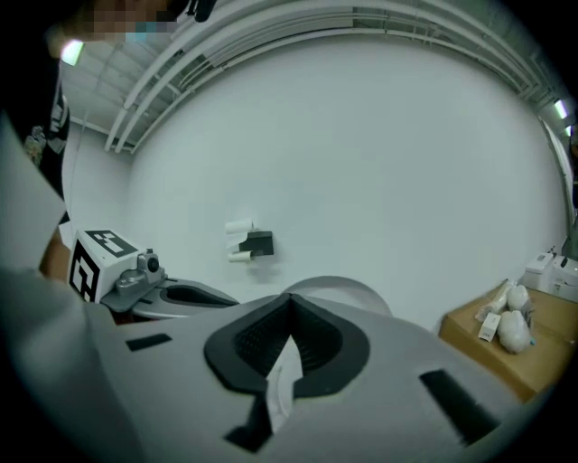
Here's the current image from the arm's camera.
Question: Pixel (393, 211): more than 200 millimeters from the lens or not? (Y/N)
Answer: Y

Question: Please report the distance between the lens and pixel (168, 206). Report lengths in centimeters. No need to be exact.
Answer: 79

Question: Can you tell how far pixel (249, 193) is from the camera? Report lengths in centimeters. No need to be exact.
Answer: 60

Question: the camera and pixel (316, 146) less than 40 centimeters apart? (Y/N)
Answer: N

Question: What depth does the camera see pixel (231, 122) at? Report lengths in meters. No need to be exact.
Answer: 0.66

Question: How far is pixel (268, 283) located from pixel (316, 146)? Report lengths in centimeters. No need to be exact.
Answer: 61

